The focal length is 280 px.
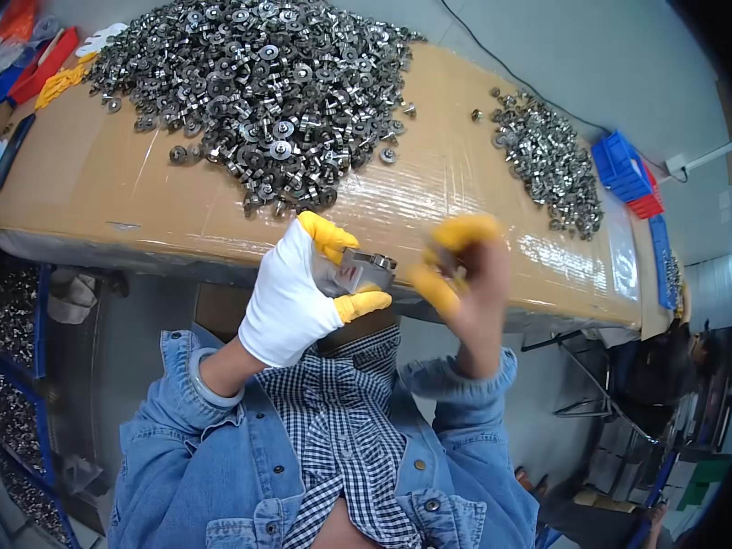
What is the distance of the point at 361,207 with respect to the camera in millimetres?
309

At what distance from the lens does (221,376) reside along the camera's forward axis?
22.2cm

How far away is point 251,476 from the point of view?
183mm

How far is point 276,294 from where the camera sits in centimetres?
20.1

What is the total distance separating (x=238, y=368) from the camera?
0.713 ft

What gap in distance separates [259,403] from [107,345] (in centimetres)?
94.5

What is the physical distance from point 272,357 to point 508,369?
0.892 ft

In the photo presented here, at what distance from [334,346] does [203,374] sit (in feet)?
0.953

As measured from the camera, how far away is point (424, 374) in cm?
35.7

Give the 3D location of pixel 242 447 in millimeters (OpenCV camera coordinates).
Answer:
(-115, 168, 215)

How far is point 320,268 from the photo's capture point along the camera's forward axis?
23.8 cm

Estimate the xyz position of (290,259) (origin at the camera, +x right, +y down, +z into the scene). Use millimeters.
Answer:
(-54, -11, 198)

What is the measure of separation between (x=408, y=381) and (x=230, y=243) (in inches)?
10.74

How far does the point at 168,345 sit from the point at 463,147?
47.1cm

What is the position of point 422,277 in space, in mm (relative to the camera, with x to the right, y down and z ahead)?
(40, 2, 195)

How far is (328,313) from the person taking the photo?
0.683ft

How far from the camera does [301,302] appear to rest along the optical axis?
7.96 inches

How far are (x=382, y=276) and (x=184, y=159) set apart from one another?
0.826ft
